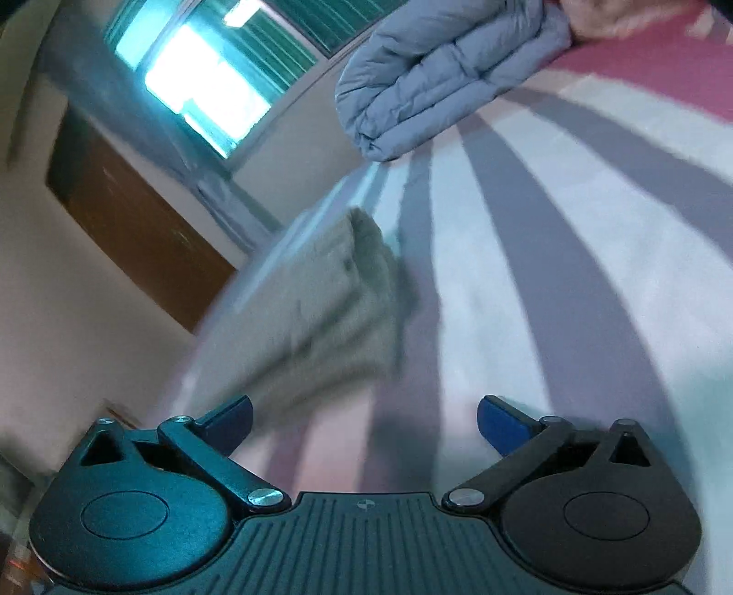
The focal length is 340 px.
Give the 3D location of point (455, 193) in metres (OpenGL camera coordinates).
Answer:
(0.092, 0.128, -0.339)

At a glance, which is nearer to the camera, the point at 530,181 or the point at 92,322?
the point at 530,181

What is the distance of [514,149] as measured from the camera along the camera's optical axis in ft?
1.02

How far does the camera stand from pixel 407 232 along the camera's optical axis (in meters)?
0.36

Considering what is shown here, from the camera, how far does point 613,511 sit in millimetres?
43

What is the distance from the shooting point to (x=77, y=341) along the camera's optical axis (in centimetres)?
154.2

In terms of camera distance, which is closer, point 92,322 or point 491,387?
point 491,387

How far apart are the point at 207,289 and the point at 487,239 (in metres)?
1.96

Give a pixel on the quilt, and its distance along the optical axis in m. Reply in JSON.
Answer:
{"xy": [440, 69], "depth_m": 0.525}

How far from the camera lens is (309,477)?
0.21 m

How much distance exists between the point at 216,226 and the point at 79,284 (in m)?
1.10

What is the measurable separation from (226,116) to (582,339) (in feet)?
7.33

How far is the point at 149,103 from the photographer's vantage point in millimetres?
1211

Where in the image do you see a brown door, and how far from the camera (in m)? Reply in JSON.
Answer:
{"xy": [128, 229], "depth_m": 1.679}

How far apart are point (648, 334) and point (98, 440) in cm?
19.4

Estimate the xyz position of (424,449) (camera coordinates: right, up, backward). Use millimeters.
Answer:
(28, -67, -162)

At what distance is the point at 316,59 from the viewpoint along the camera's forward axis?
1197 mm

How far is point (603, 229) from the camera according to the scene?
0.16m

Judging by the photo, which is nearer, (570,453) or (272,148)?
(570,453)
